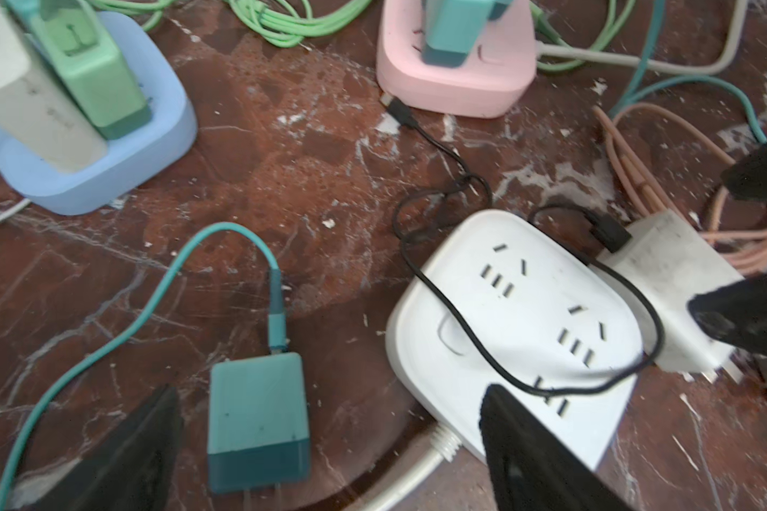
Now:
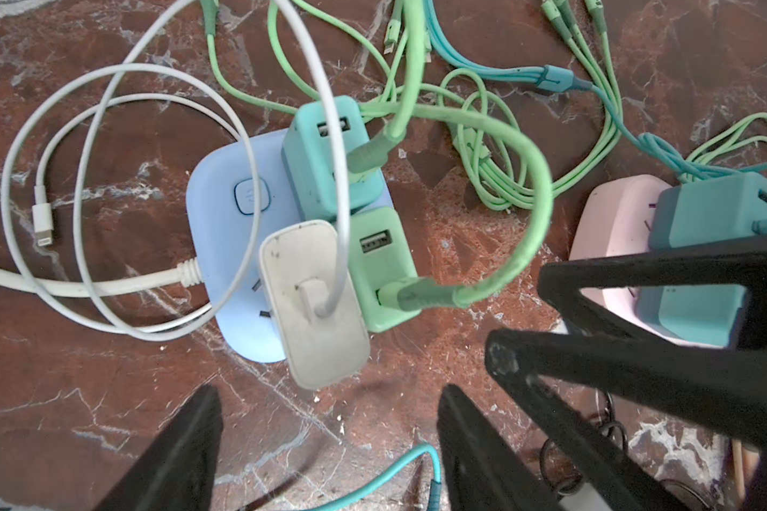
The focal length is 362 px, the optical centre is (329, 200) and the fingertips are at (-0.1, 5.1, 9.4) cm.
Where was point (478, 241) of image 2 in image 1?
[284, 78]
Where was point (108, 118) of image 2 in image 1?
out of view
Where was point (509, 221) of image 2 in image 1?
[311, 55]
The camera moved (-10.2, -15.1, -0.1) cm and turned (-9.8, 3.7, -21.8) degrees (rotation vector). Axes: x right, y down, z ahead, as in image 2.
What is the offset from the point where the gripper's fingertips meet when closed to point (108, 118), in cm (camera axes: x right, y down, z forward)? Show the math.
Match in image 1: out of view, so can't triangulate
Depth ~ 19.3 cm
Right of the camera ~ -11.8 cm
Down from the camera ~ -4.1 cm
From the fingertips = (right, down, depth) - fingertips = (-11.8, -4.1, 19.3) - (-0.1, 5.1, 9.4) = (-11.7, -9.2, 9.9) cm
Would closing now pinch that exact spot? no
